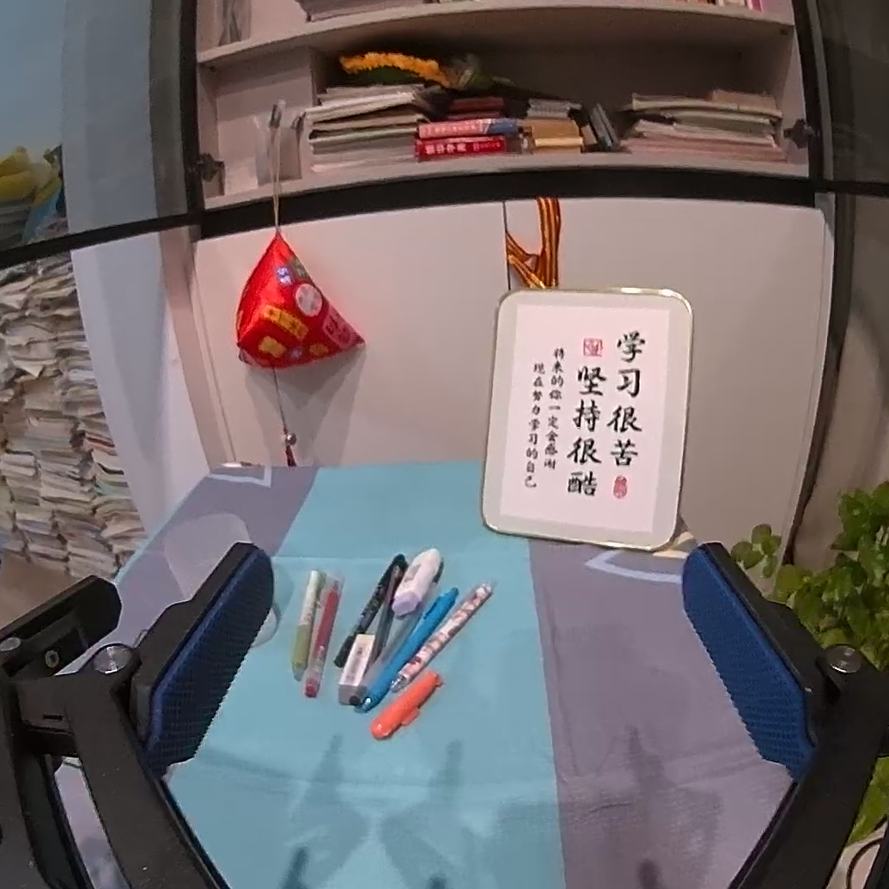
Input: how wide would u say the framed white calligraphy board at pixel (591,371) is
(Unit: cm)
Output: roughly 19cm
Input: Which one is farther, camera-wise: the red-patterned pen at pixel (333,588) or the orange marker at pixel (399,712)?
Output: the red-patterned pen
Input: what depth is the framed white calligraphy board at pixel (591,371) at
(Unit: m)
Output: roughly 0.49m
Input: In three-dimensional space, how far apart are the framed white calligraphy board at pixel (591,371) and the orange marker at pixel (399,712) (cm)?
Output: roughly 34cm
